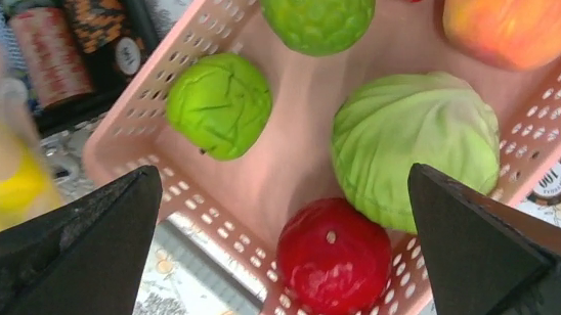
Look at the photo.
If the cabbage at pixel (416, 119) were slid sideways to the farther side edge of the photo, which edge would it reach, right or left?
left

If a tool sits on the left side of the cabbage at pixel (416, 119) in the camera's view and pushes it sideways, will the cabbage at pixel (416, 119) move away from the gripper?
yes

